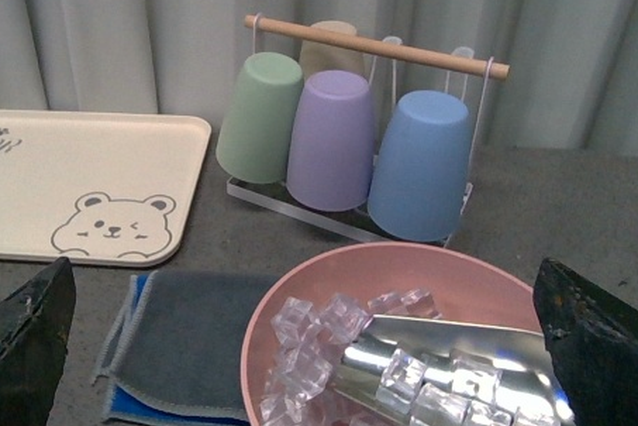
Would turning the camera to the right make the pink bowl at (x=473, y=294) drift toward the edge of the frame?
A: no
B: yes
A
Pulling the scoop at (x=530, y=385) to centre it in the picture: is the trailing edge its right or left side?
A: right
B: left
A
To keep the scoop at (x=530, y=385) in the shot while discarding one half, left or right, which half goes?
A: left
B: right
A
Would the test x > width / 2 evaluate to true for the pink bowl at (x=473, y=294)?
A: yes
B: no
A
